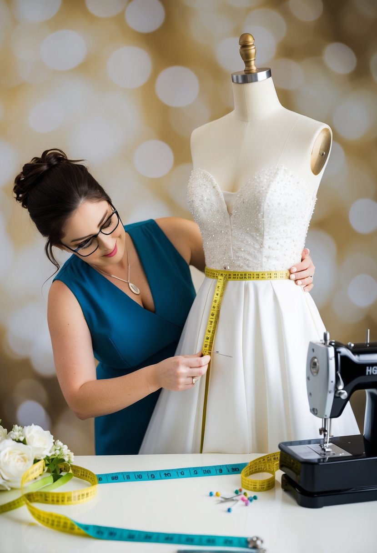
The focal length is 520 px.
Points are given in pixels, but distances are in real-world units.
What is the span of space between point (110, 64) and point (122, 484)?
6.69ft

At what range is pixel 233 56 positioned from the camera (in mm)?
2631

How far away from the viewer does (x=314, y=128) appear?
1.53 m

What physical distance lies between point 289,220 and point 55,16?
1754 mm

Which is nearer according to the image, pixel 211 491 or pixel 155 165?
pixel 211 491

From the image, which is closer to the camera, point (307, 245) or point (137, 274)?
point (137, 274)

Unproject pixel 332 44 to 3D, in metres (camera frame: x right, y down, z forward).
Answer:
(0.71, -1.14, 2.57)

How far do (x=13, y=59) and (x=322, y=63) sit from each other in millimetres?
1506

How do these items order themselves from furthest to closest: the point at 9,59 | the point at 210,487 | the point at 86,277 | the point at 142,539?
the point at 9,59
the point at 86,277
the point at 210,487
the point at 142,539

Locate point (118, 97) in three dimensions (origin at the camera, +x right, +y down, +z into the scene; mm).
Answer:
(-348, -897, 2623)

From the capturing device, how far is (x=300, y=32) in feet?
8.47

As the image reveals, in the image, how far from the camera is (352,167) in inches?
104

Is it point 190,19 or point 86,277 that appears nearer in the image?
point 86,277

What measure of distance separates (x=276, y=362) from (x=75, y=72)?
72.2 inches

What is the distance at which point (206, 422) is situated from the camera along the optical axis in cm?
156

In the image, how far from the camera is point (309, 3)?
2568mm

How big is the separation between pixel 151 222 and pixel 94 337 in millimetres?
499

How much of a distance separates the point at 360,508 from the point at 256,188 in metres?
0.86

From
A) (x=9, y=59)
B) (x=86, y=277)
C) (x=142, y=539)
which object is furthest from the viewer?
(x=9, y=59)

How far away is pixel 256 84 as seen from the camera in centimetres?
160

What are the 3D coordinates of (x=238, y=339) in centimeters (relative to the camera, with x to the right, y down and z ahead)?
(15, 18, 153)

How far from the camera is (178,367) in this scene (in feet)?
4.85

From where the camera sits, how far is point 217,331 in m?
1.59
